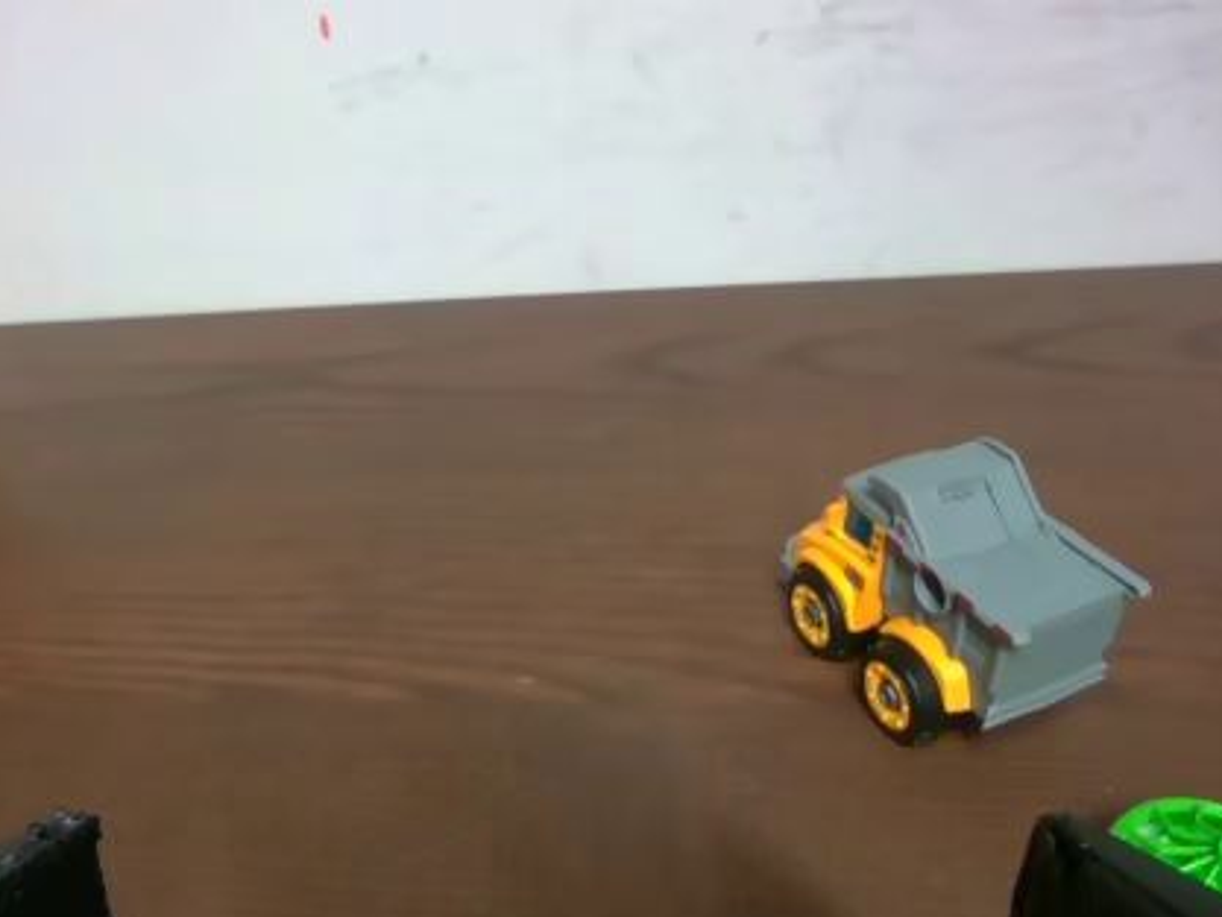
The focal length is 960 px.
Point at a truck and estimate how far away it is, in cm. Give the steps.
Position in the image: (953, 590)
Endpoints: (841, 483), (1056, 698)
Span in pixels = sqrt((1056 - 841)**2 + (698 - 483)**2) = 304 px
True span ~ 8.9 cm
Distance = focal length * true span / span in pixels = 960 * 8.9 / 304 = 28.1 cm
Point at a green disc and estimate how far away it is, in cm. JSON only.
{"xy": [1220, 845], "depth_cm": 23.3}
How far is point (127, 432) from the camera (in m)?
0.521
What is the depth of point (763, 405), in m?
0.475
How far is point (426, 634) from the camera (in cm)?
36.4
